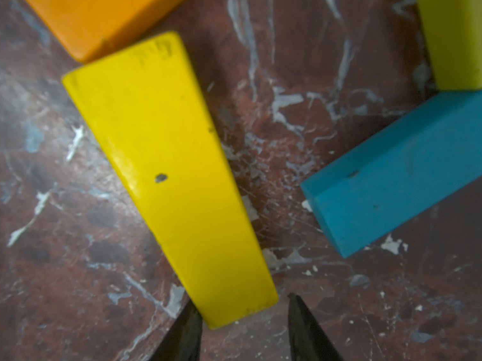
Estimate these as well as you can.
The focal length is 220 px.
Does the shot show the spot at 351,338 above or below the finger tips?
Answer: Below
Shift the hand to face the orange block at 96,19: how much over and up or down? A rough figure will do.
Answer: Left: 1 in, up: 4 in
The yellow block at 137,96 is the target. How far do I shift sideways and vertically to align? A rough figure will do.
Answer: Left: 1 in, up: 3 in
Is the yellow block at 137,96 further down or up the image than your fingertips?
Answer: Up
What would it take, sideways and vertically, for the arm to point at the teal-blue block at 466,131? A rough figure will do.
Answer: Right: 3 in, up: 3 in
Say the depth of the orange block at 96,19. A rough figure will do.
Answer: Approx. 2 in
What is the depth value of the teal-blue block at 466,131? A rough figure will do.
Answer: Approx. 3 in
